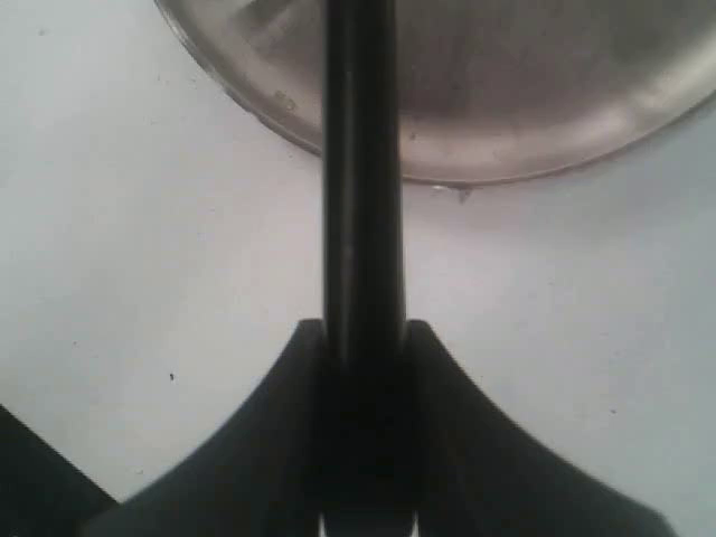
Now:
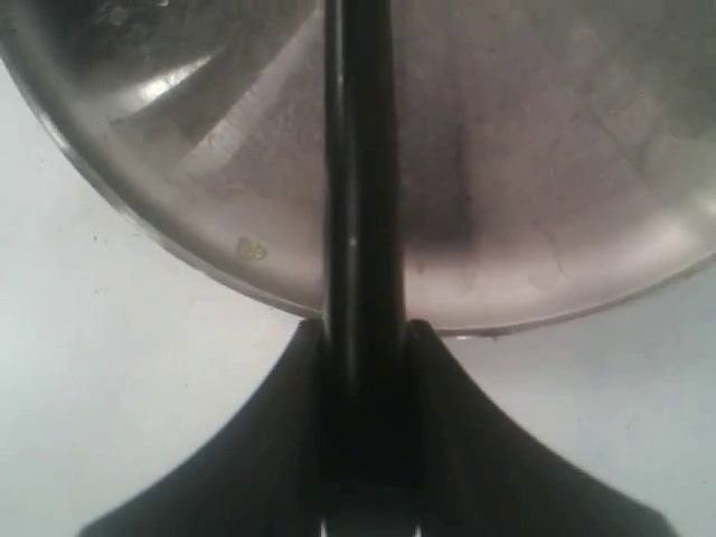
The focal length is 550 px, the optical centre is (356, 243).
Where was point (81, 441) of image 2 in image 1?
[121, 262]
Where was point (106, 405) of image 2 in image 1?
[146, 235]
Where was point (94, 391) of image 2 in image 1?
[138, 222]
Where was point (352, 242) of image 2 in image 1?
moved
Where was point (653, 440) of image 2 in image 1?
[562, 310]
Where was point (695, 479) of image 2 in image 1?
[589, 344]
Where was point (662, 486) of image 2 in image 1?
[564, 346]
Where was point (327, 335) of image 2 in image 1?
on the gripper
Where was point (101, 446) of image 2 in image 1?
[137, 268]
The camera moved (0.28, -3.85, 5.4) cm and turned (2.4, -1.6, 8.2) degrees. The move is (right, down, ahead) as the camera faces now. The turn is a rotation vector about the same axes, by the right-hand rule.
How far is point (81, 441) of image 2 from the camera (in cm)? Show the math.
In image 1: (121, 262)
Lens distortion: small
With the camera's turn undone = (121, 262) rotated by (-2.4, 1.6, -8.2) degrees = (145, 317)
Disparity in y = 317 - 441 = -124 px
Pixels from centre = 317 - 243 = 74 px
Depth = (focal length * move down - pixels from centre * move ahead) / disparity = (550 * (-3.85) - 74 * 5.4) / (-124) = (-2117.5 - 399.6) / (-124) = -2517.1 / (-124) = 20.3 cm
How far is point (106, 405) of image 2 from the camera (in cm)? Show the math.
In image 1: (146, 235)
Lens distortion: small
With the camera's turn undone = (146, 235) rotated by (-2.4, 1.6, -8.2) degrees = (166, 287)
Disparity in y = 287 - 405 = -118 px
Pixels from centre = 287 - 243 = 44 px
Depth = (focal length * move down - pixels from centre * move ahead) / disparity = (550 * (-3.85) - 44 * 5.4) / (-118) = (-2117.5 - 237.6) / (-118) = -2355.1 / (-118) = 20.0 cm
